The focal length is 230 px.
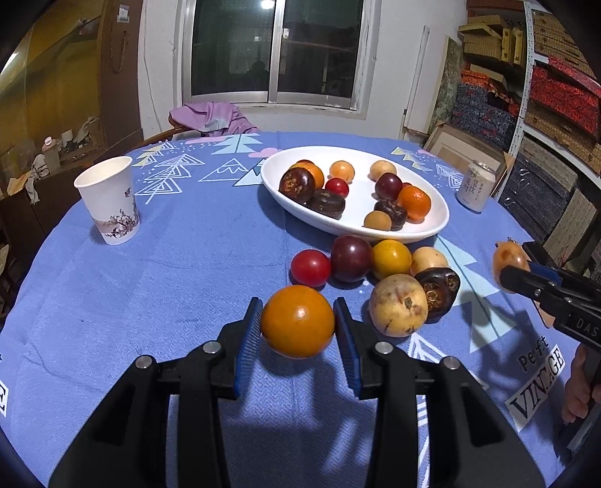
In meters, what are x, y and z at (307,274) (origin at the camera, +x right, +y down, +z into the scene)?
(0.008, 0.020, 0.174)

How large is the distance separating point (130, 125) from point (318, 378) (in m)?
1.39

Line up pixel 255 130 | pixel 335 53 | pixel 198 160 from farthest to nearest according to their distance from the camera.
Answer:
pixel 335 53 > pixel 255 130 > pixel 198 160

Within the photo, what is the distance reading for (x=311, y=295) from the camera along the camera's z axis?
0.11 meters

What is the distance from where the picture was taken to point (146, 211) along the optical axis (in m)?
0.25

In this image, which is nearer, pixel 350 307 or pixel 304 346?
pixel 304 346

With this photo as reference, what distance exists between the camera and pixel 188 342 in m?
0.14

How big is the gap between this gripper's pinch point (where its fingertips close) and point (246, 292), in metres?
0.06

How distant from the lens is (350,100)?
1.27 m

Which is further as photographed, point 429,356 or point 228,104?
point 228,104

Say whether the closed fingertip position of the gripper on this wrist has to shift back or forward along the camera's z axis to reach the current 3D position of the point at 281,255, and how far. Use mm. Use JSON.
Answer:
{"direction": "forward", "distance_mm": 83}

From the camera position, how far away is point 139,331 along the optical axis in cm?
13.7

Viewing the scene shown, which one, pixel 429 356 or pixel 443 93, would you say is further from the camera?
pixel 443 93

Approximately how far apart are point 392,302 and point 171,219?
24.5cm

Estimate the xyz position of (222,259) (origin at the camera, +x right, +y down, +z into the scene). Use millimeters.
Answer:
(-68, 11, 204)

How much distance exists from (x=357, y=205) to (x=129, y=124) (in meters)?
1.27

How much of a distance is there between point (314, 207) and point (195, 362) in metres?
0.20

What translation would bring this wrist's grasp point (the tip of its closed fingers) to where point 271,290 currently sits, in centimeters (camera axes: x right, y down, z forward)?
(-2.0, 0.0, 5.2)

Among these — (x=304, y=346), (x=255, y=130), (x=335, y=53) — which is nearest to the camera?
(x=304, y=346)

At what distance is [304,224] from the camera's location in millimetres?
253

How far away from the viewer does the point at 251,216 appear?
10.18 inches

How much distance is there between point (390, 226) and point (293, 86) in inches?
53.67

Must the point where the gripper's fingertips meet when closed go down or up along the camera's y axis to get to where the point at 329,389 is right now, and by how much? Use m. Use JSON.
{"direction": "down", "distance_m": 0.056}

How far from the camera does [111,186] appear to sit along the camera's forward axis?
0.536 ft

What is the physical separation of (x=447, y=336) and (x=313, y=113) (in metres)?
1.37

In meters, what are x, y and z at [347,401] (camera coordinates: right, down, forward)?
(0.032, 0.097, 0.120)

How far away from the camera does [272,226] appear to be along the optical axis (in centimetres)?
24.6
